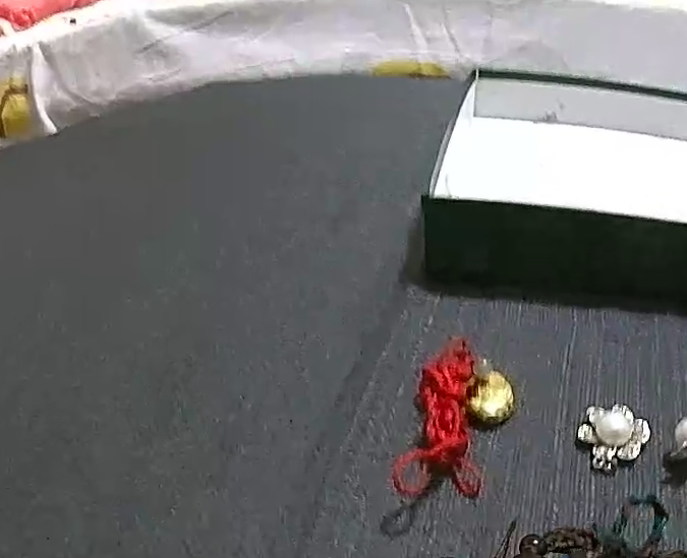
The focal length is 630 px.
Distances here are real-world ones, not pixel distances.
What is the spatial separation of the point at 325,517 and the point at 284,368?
2.57 inches

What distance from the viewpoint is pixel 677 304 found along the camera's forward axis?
222 millimetres

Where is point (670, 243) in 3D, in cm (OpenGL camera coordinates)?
(11.9, 1.7, -21.0)

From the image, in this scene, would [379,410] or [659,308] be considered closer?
[379,410]

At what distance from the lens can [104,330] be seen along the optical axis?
0.248 metres

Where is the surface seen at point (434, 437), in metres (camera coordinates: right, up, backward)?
(0.024, -0.043, -0.165)

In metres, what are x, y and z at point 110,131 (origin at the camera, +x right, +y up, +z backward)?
(-0.211, 0.137, -0.521)

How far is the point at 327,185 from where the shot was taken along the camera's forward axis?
343mm

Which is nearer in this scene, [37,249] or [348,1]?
[37,249]

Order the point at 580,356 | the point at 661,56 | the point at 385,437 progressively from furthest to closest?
the point at 661,56
the point at 580,356
the point at 385,437

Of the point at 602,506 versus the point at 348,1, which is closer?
the point at 602,506

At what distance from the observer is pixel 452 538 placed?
147 mm

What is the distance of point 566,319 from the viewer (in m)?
0.219

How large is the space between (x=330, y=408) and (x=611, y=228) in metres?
0.119

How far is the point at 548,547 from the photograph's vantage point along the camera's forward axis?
0.403ft

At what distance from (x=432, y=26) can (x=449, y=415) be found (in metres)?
0.545

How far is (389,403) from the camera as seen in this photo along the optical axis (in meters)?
0.193

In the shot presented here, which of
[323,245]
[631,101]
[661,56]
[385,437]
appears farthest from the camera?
[661,56]

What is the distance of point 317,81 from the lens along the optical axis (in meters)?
0.602

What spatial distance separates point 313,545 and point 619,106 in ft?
1.154

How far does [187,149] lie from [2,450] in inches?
10.89

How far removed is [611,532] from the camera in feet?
0.458

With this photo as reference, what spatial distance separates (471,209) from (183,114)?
37.7cm
